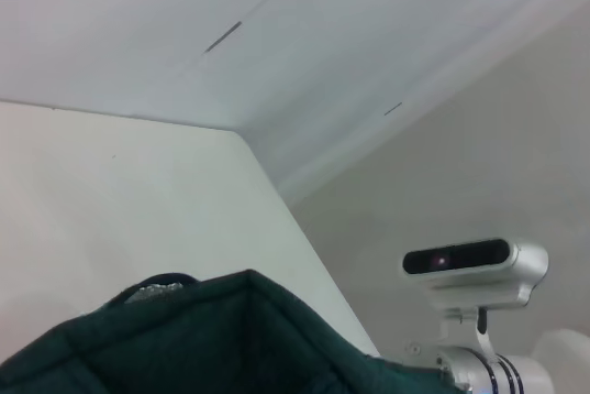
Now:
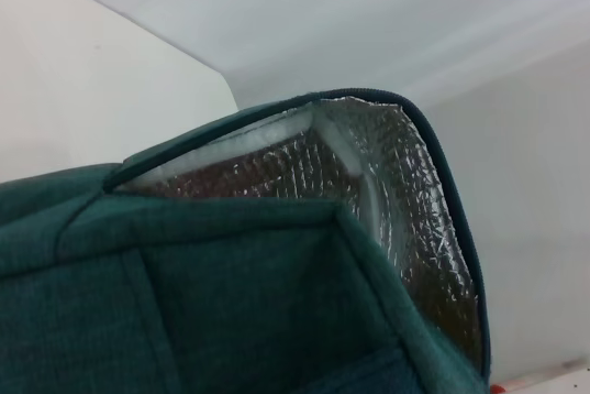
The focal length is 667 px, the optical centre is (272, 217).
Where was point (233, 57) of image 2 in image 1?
[240, 116]
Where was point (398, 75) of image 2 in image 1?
[405, 83]
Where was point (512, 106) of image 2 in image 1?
[530, 80]
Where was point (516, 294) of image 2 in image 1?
[575, 260]
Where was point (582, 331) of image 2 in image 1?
out of view
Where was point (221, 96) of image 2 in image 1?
[237, 152]
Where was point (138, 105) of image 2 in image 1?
[159, 193]
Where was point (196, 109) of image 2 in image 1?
[214, 175]
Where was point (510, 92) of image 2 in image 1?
[525, 67]
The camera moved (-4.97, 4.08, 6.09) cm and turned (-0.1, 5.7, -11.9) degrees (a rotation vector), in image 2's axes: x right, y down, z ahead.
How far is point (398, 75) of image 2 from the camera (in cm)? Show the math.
In image 1: (405, 83)
Lens distortion: small
Without the rotation = (405, 83) rotated by (0.1, -5.7, 11.9) degrees = (362, 107)
Disparity in x = 362 − 398 = -36 px
Pixels from centre = 362 − 272 = 90 px
Depth = (focal length × move right − pixels from centre × move ahead) ÷ disparity = (667 × (-4.97) − 90 × 6.09) ÷ (-36) = (-3314.99 − 548.1) ÷ (-36) = -3863.09 ÷ (-36) = 107.3 cm
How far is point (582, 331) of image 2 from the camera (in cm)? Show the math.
In image 1: out of view, so can't triangulate
Depth ≈ 139.3 cm
